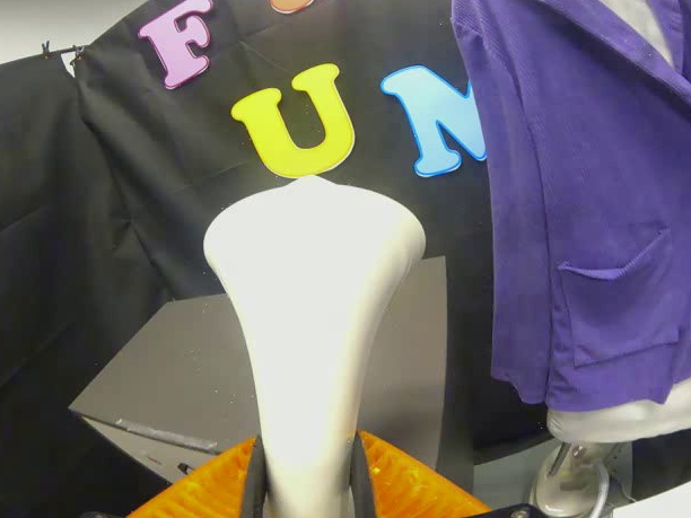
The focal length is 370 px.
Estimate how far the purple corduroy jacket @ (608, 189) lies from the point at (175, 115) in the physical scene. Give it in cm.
approx. 102.5 cm
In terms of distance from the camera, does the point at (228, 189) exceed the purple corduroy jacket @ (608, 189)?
yes
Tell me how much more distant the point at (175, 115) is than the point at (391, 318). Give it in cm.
approx. 49.6 cm
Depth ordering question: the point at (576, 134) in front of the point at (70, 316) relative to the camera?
yes
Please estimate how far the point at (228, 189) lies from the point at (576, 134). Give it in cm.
approx. 89.7 cm
